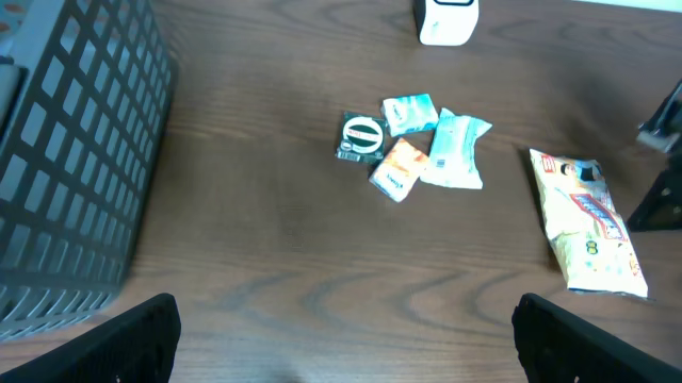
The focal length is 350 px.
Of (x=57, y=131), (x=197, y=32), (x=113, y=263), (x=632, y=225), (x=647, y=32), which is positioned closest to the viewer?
(x=57, y=131)

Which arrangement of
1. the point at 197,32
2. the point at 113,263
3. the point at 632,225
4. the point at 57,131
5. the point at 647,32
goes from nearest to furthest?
1. the point at 57,131
2. the point at 113,263
3. the point at 632,225
4. the point at 197,32
5. the point at 647,32

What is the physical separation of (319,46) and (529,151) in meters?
0.370

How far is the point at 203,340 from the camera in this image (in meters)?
0.389

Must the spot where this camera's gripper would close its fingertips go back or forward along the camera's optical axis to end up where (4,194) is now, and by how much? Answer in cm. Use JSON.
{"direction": "forward", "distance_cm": 9.6}

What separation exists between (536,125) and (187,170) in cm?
53.5

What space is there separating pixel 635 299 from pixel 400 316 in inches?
13.44

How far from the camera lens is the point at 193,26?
0.531 m

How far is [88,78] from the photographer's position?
26.0 cm

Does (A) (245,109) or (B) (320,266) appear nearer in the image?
(B) (320,266)

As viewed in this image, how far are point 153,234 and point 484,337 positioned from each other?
1.410 ft

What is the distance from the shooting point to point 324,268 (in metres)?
0.435

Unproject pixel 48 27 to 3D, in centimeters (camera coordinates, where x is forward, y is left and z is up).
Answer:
(21.3, 18.4, 10.3)

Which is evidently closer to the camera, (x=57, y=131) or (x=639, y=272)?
(x=57, y=131)

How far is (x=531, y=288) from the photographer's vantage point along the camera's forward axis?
46.3 centimetres

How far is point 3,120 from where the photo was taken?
0.186 meters

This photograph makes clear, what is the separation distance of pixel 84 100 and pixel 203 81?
0.859ft

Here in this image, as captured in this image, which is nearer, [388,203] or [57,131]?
[57,131]

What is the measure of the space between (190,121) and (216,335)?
0.283m

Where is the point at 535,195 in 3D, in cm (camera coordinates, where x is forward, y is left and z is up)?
(51.3, -28.5, -0.5)

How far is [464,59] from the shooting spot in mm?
584

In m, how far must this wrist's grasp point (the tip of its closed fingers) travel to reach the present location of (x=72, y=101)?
0.260

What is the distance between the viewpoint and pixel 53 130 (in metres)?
0.226

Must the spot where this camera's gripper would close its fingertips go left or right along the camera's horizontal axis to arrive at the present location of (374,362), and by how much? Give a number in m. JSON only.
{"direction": "right", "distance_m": 0.037}

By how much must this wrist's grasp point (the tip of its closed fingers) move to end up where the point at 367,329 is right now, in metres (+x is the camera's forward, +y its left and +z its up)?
(0.322, -0.029, -0.132)

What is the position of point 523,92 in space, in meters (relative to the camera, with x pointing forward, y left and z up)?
(0.577, -0.302, 0.169)

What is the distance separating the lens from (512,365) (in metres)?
0.426
